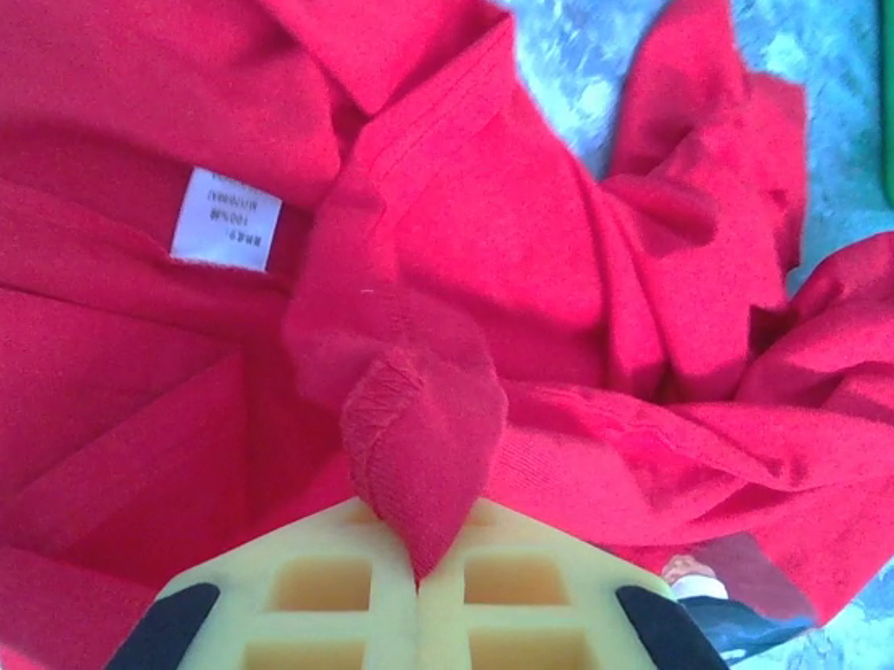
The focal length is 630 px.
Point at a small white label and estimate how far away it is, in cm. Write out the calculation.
Location: (229, 219)
Endpoints: (181, 211), (272, 234)
Size in the image = sqrt((272 - 181)^2 + (234 - 211)^2) = 94 px
Actual size ≈ 2.9 cm
Depth = focal length * actual size / size in the image = 630 * 2.9 / 94 = 19.4 cm
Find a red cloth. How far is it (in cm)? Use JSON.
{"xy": [730, 408], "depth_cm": 25.7}
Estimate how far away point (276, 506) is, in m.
0.198
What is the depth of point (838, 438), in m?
0.257
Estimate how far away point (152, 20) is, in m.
0.184
